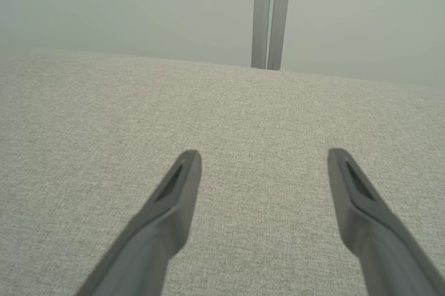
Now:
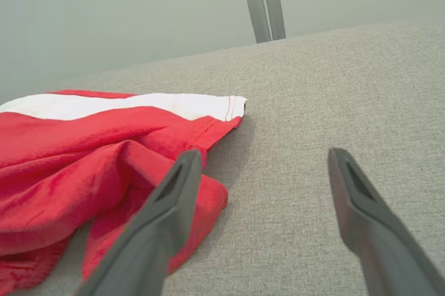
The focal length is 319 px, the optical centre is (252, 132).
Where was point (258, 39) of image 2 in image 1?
[253, 64]
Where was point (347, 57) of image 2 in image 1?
[338, 105]
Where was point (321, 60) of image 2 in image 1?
[315, 102]
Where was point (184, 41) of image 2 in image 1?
[181, 44]
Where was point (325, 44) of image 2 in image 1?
[320, 88]
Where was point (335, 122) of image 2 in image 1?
[319, 165]
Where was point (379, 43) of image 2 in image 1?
[369, 101]
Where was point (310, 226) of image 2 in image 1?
[280, 260]
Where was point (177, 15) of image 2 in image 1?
[181, 17]
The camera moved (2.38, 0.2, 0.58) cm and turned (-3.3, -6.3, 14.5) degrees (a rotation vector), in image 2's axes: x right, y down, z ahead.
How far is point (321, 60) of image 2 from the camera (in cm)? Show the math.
Match in image 1: (315, 102)
Lens distortion: small
Without the rotation = (315, 102) rotated by (3.3, 6.3, -14.5) degrees = (340, 63)
Disparity in x = 340 - 321 = 19 px
Pixels from centre = 340 - 252 = 88 px
Depth = (focal length * move right - pixels from centre * move ahead) / disparity = (319 * 2.38 - 88 * 0.58) / 19 = (759.22 - 51.04) / 19 = 708.18 / 19 = 37.3 cm
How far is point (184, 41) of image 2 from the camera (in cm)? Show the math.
Match in image 1: (181, 44)
Lens distortion: small
Without the rotation = (181, 44) rotated by (3.3, 6.3, -14.5) degrees = (194, 42)
Disparity in x = 194 - 184 = 10 px
Pixels from centre = 194 - 252 = -58 px
Depth = (focal length * move right - pixels from centre * move ahead) / disparity = (319 * 2.38 - (-58) * 0.58) / 10 = (759.22 - (-33.64)) / 10 = 792.86 / 10 = 79.3 cm
